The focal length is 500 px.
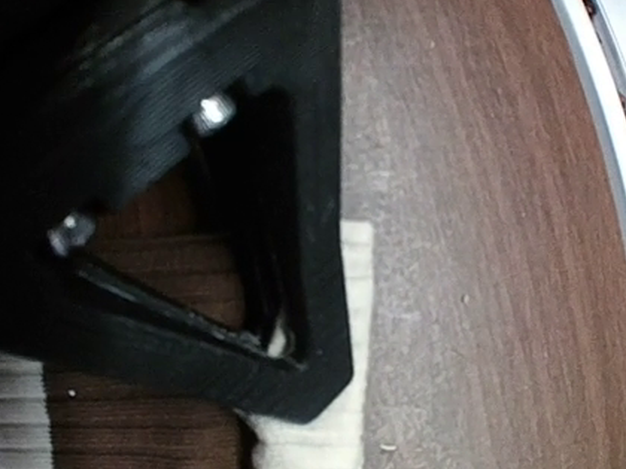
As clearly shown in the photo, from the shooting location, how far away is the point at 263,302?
9.9 cm

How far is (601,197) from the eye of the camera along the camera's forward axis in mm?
133

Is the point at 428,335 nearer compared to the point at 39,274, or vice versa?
the point at 39,274

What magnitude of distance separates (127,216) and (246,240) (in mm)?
31

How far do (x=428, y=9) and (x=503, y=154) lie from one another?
0.153ft

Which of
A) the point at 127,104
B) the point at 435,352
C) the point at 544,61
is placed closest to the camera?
the point at 127,104

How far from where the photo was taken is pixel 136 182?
51mm

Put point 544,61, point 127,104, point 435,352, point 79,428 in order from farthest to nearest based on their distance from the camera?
point 544,61 > point 435,352 > point 79,428 > point 127,104

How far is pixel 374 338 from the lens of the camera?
113mm

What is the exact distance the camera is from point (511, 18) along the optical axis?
139 mm

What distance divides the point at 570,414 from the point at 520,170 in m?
0.068

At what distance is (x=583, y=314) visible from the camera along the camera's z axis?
0.409 feet

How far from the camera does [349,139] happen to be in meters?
0.121

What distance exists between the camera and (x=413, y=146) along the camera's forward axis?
0.123m

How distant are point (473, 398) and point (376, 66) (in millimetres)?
87

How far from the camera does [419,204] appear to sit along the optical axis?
121mm

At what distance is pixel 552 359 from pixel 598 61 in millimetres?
98

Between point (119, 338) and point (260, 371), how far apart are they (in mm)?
27

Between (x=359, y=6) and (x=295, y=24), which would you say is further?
(x=359, y=6)

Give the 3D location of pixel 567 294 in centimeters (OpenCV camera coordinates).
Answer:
(6.9, 1.6, 12.5)

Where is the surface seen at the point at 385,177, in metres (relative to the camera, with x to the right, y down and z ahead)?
(0.018, -0.014, 0.120)

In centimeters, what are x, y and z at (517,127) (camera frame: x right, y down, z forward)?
(5.7, -3.0, 13.1)
